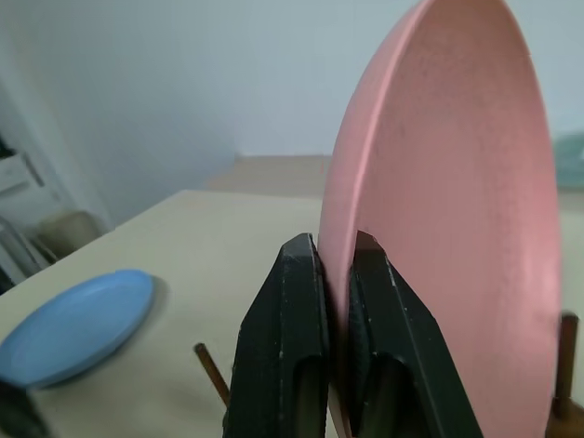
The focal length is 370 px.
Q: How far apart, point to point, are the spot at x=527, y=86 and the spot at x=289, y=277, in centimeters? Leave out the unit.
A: 16.7
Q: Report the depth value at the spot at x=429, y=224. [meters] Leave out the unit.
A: 0.146
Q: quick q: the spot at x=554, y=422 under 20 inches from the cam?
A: yes
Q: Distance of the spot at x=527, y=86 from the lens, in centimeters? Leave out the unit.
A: 17.0
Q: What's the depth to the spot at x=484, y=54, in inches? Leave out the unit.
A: 5.9
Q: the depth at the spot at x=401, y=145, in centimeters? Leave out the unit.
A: 12.6
